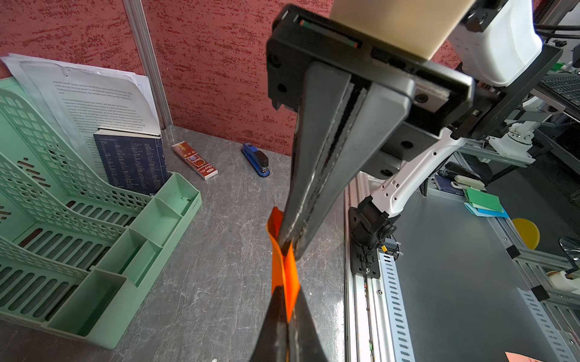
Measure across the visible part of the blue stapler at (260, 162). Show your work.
Actual size: about 14.9 cm
Opposite edges: (246, 142), (269, 175)
Size in the image = sqrt((269 - 246)^2 + (175 - 142)^2) = 40 px
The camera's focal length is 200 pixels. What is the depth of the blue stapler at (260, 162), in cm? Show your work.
Depth = focal length * actual size / size in the image = 200 * 14.9 / 40 = 74.5 cm
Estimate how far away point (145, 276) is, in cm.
40.1
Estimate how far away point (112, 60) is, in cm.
57.4
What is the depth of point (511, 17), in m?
0.203
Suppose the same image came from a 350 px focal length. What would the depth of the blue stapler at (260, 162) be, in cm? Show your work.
Depth = focal length * actual size / size in the image = 350 * 14.9 / 40 = 130.4 cm
